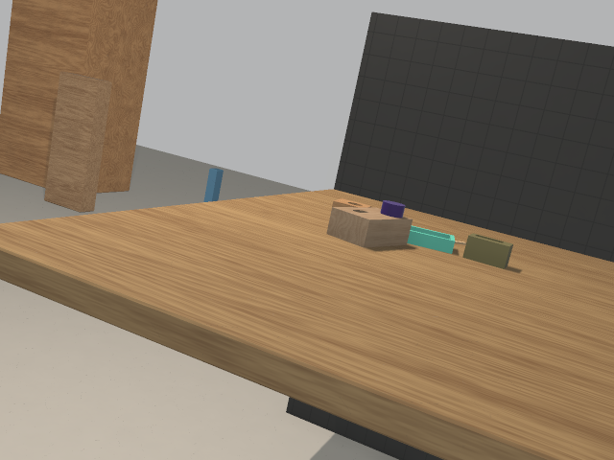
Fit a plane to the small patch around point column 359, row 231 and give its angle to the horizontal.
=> ~90 degrees
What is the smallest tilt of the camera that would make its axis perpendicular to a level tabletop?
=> ~79 degrees
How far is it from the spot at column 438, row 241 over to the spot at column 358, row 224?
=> ~16.3 cm
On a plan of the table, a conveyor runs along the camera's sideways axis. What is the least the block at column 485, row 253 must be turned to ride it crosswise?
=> ~66 degrees
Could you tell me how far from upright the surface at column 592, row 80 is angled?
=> ~0 degrees
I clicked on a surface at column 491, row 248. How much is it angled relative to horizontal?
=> ~90 degrees
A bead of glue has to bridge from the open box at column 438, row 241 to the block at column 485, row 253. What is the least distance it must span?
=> ~1.8 cm
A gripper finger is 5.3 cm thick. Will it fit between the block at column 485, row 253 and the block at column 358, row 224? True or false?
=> true
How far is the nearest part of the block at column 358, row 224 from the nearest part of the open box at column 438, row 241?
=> ~1.0 cm
